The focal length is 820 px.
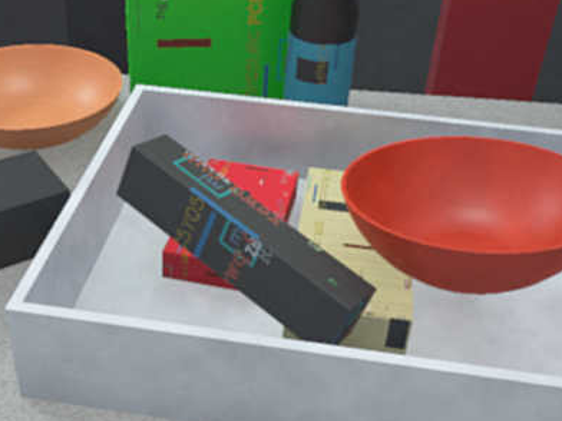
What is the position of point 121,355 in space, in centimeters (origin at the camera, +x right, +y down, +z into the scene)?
(-9.5, 8.6, 47.9)

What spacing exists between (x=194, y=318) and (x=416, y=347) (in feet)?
0.51

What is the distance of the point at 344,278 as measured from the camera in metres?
0.52

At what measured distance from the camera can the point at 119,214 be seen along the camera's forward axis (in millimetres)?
678

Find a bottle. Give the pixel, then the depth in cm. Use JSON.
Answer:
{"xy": [324, 10], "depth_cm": 69.4}

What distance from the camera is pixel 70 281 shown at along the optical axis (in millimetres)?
565

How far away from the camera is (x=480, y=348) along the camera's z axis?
0.57 meters

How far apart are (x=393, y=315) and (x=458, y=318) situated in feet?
0.26

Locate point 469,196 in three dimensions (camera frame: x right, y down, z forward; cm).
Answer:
(14.3, -1.0, 63.2)

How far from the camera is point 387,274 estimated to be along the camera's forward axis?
57.7 centimetres

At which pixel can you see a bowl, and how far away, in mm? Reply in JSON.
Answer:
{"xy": [27, 95], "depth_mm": 828}

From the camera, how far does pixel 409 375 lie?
0.46 meters

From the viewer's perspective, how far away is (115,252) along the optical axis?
635 millimetres

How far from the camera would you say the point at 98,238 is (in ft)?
2.04

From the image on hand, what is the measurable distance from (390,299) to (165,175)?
0.17 meters
